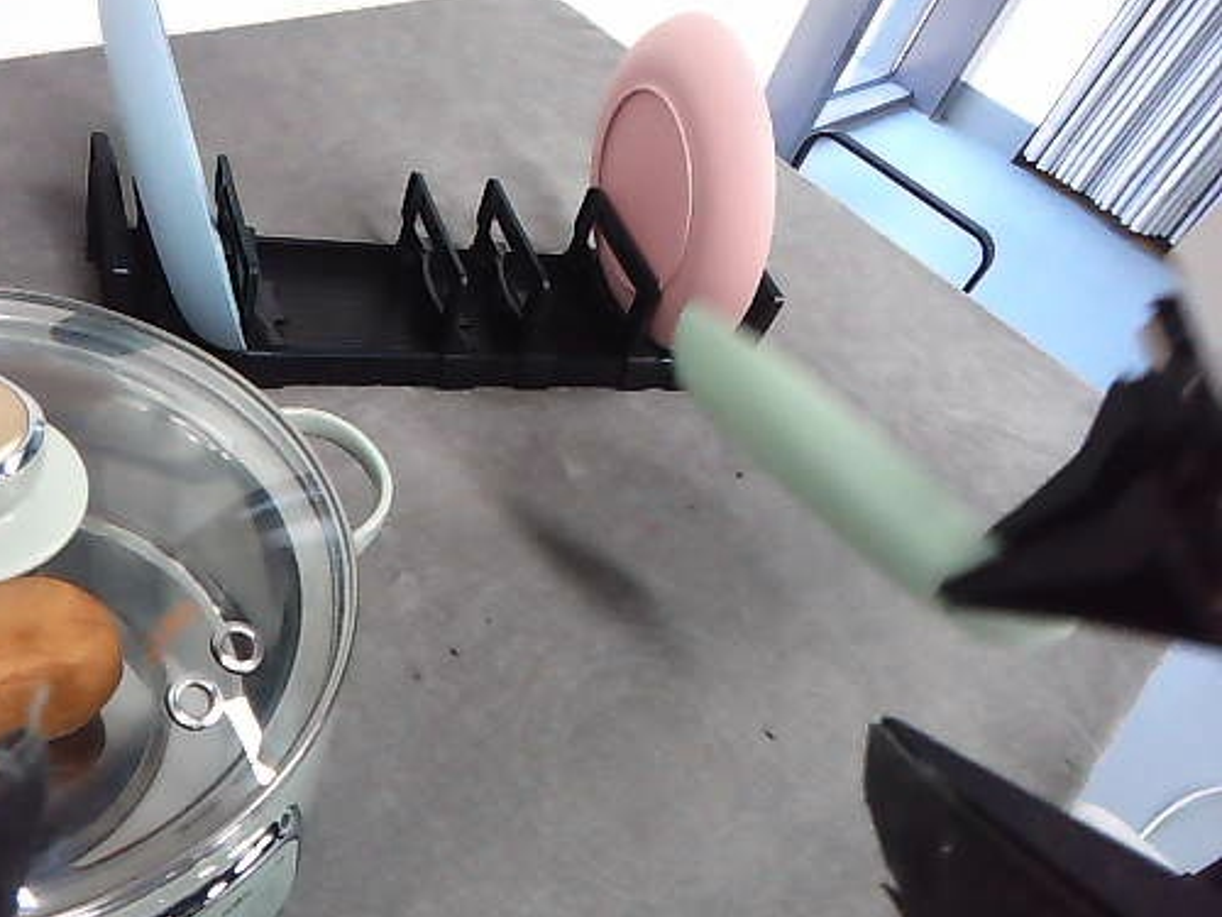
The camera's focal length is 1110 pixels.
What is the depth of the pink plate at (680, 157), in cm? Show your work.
True size ≈ 17.3 cm
Edges: (639, 39), (746, 312)
Size in the image = √((746 − 639)² + (312 − 39)²) = 293 px
Distance from the camera = focal length × true size / size in the image = 1110 × 17.3 / 293 = 65.5 cm
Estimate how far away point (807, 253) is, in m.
0.915
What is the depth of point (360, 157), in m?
0.824
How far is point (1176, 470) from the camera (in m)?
0.365
